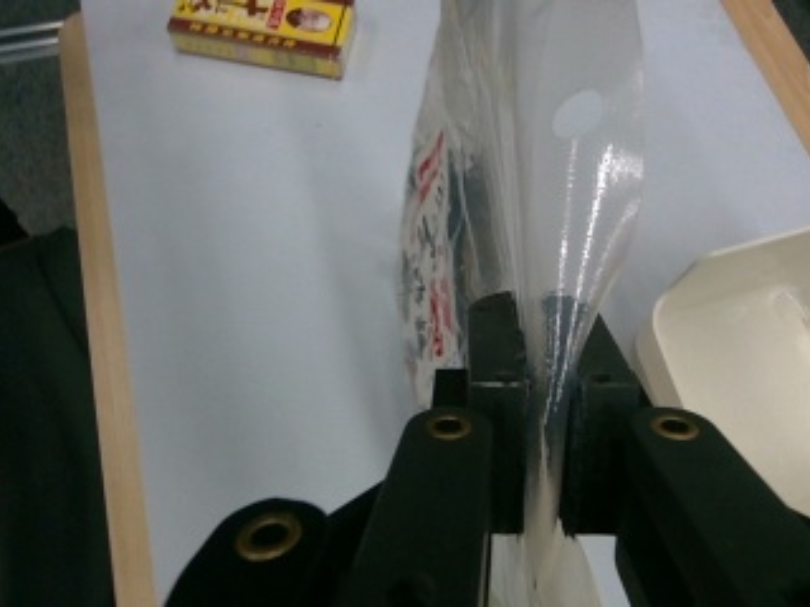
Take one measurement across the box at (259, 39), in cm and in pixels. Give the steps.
Physical span ≈ 12.5 cm
Edge pixels: (173, 39), (350, 39)
Apparent span = 350 - 173 = 177 px
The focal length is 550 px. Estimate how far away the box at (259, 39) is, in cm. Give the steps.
Distance = focal length · physical span / apparent span = 550 · 12.5 / 177 = 38.8 cm
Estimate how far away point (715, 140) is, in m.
0.42
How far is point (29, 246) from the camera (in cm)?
42.6
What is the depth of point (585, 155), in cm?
8.5
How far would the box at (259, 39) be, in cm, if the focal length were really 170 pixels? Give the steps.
Distance = focal length · physical span / apparent span = 170 · 12.5 / 177 = 12.0 cm
